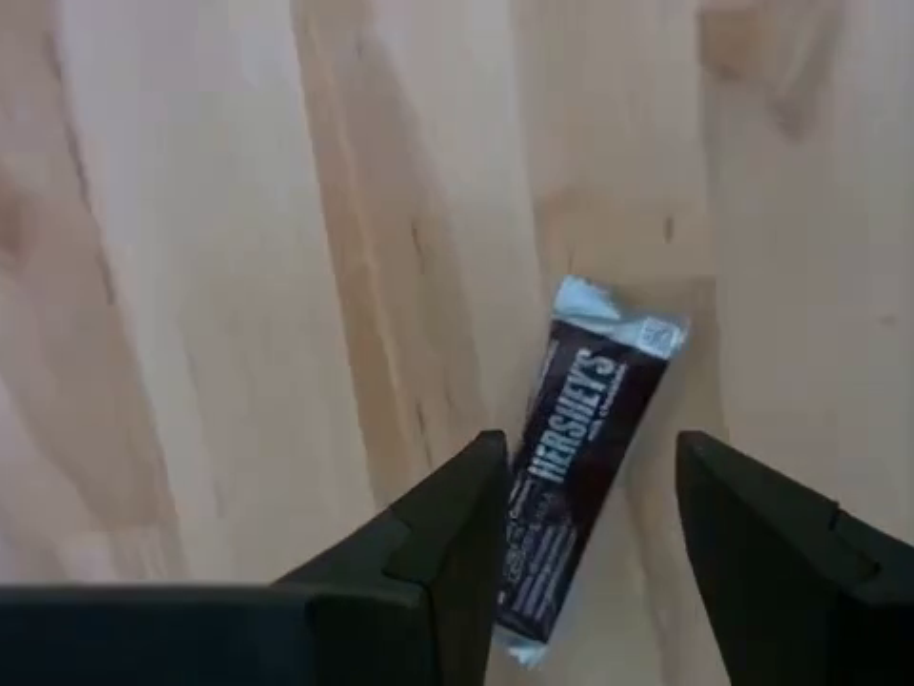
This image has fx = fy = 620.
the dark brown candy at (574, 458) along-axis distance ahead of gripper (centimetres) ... 2.3
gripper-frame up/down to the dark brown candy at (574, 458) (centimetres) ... 1.4 down
